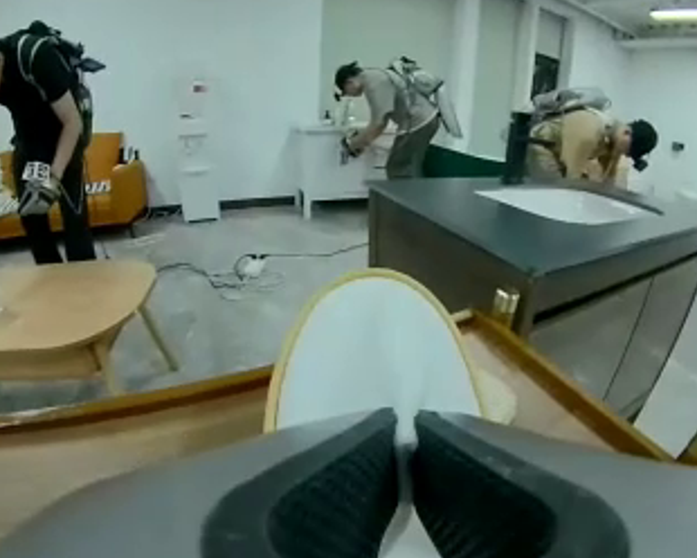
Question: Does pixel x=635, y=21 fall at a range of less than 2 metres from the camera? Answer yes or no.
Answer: no

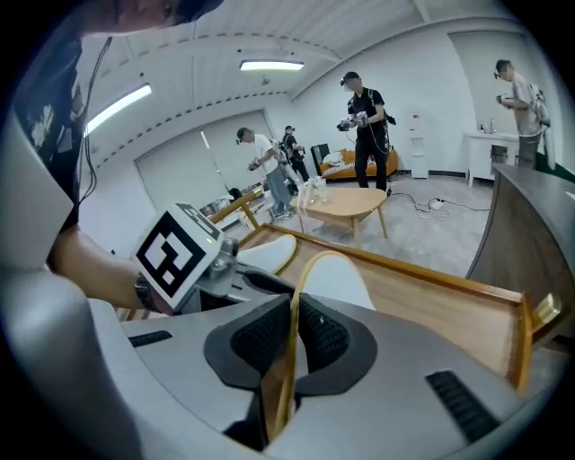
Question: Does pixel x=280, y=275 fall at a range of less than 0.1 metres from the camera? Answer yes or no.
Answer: no

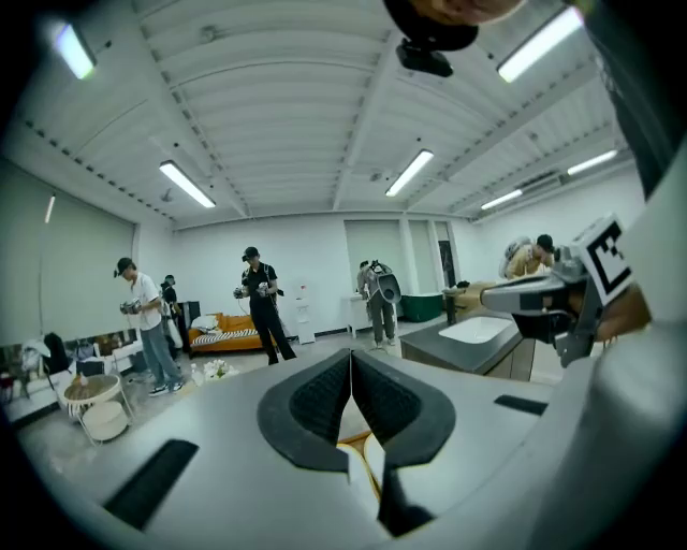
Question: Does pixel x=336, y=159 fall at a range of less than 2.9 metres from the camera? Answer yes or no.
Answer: yes

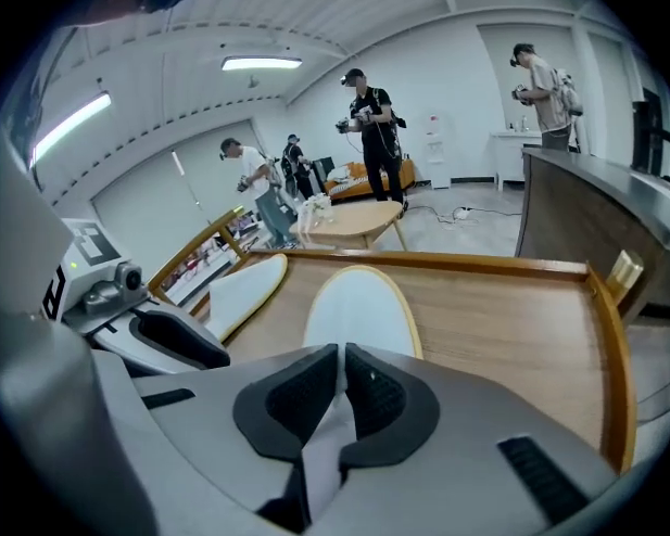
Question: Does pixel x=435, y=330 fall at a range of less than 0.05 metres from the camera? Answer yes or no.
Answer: no

